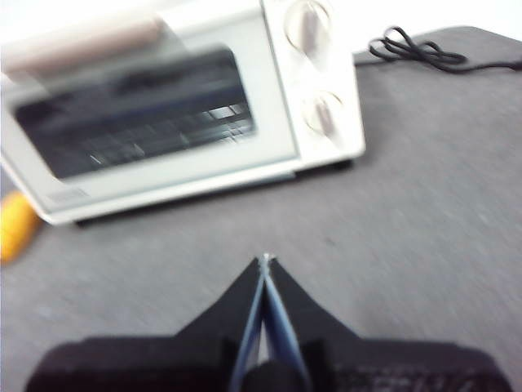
The planar move that aligns the end effector with the oven at (179,113) is 8.3 cm left and 1.8 cm up.
The distance from the fingertips to the bright yellow-orange ball at (15,225) is 41.3 cm.
The estimated depth of the oven at (179,113) from the camera is 34.9 cm.
